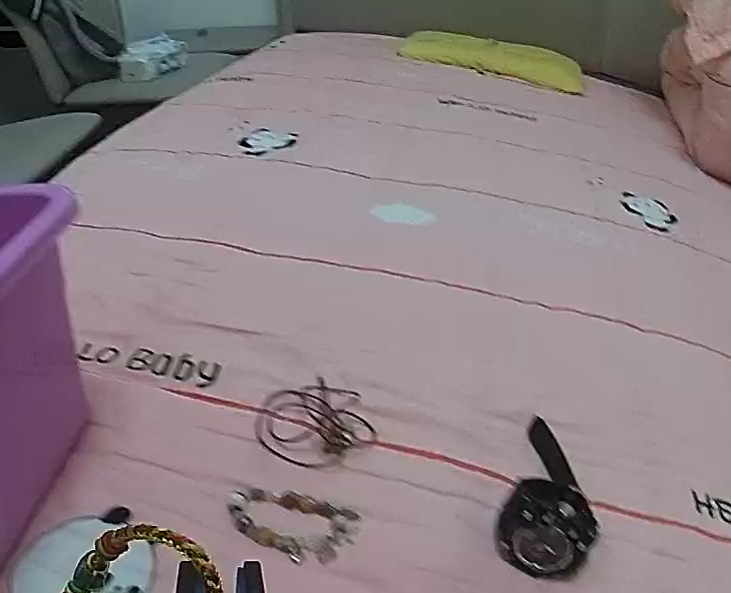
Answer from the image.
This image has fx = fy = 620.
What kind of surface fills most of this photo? A bed with a pink patterned sheet
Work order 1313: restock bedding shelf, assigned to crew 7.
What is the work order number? 1313
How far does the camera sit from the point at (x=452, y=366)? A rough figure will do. Approx. 52 centimeters.
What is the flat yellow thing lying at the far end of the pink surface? It looks like a small yellow pillow or cushion.
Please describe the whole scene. A pink sheet printed with pandas, lettering and red lines covers a bed, with several small accessories lying near the camera, including a beaded bracelet, a dark tangle of loops and a black watch. A purple plastic bin stands on the left, and a yellow cushion lies at the far end. Chairs can be seen in the background at the upper left, one with a tissue pack on it.
